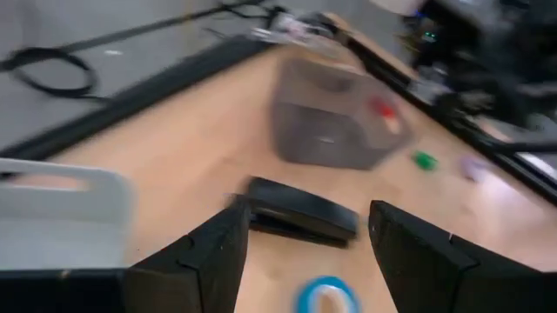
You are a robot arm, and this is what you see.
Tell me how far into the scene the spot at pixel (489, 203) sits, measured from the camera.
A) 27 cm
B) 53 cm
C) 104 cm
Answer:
B) 53 cm
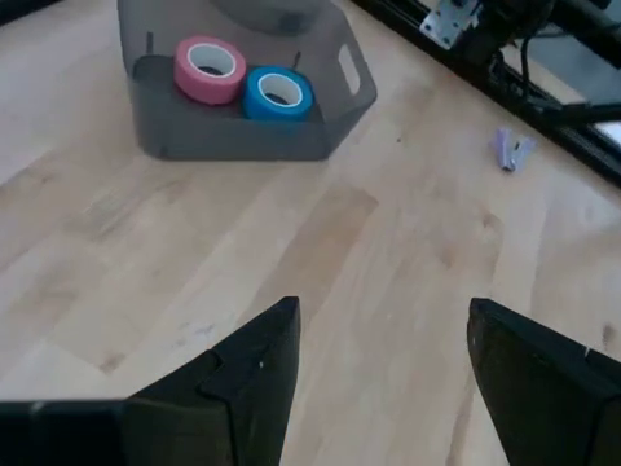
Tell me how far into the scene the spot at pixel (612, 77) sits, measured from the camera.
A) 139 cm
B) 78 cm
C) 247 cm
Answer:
B) 78 cm
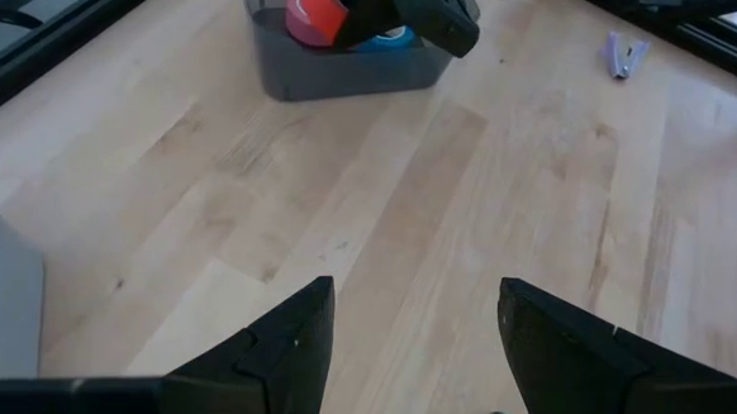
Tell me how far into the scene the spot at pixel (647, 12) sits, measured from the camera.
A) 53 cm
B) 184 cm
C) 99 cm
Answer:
A) 53 cm
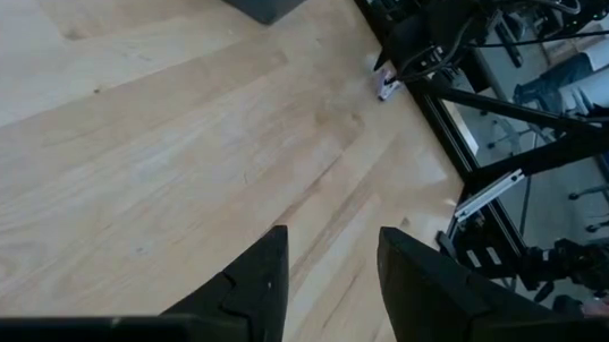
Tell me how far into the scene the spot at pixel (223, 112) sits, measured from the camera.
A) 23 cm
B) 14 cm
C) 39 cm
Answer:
C) 39 cm
